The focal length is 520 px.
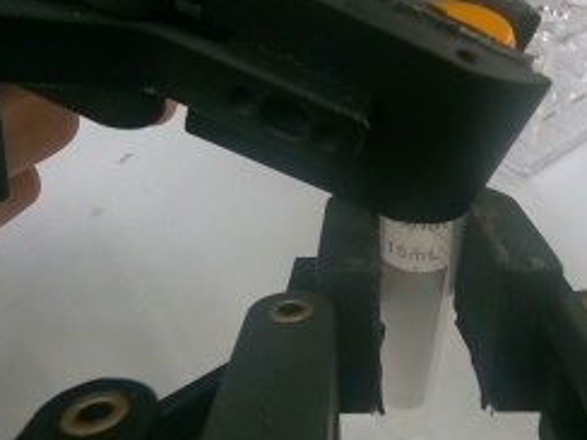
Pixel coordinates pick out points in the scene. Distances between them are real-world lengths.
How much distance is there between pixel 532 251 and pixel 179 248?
0.186 meters

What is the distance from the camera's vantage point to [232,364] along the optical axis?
63mm

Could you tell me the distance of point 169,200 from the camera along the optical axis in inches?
10.36

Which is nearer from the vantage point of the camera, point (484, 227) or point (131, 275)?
point (484, 227)

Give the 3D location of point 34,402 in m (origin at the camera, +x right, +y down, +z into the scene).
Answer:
(-0.088, 0.064, 0.195)

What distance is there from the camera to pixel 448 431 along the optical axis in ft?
0.530

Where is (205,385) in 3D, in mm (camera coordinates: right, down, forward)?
(-12, 24, 76)

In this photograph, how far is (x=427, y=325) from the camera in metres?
0.093

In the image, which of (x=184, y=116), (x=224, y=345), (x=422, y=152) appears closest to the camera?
(x=422, y=152)

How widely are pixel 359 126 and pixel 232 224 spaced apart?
7.42 inches

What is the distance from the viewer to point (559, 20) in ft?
0.658

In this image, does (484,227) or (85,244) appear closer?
(484,227)

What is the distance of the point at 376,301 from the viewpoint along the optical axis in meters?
0.075

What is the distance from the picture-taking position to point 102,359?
0.669 feet

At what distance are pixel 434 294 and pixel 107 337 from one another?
0.157 metres

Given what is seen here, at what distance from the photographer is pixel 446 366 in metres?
0.178

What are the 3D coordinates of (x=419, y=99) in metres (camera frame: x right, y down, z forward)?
(0.015, -0.014, 0.059)

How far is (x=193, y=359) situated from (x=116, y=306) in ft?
0.144

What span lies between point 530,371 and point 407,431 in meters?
0.098

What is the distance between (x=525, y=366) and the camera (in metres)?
0.075

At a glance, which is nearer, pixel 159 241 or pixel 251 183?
pixel 159 241

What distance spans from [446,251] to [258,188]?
183mm

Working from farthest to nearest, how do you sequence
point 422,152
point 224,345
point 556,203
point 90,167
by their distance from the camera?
point 90,167
point 556,203
point 224,345
point 422,152
